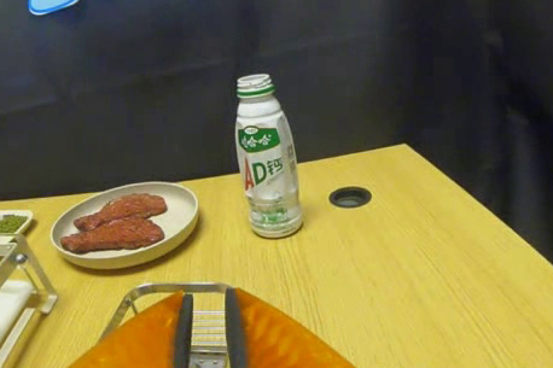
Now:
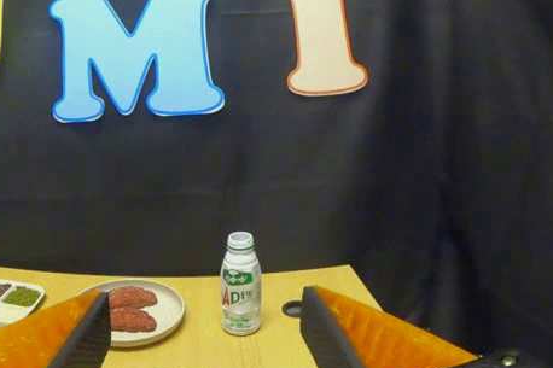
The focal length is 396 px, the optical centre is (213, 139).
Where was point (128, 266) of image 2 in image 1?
[135, 173]
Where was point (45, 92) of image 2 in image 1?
out of view
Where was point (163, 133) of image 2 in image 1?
[152, 4]
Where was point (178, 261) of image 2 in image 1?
[192, 157]
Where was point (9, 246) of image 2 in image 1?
[0, 175]
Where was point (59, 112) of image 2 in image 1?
[35, 5]
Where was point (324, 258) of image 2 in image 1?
[371, 136]
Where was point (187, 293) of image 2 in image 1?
[204, 193]
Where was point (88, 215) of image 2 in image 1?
[81, 119]
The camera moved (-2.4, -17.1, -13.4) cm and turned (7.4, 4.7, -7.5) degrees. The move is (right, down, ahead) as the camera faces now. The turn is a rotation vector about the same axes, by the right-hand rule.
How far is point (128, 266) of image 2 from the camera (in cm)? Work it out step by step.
Same point in image 1: (135, 173)
Lens distortion: too large to triangulate
Estimated depth ~ 79.6 cm
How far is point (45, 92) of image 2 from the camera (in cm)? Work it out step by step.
Same point in image 1: out of view, so can't triangulate
Estimated depth ~ 75.7 cm
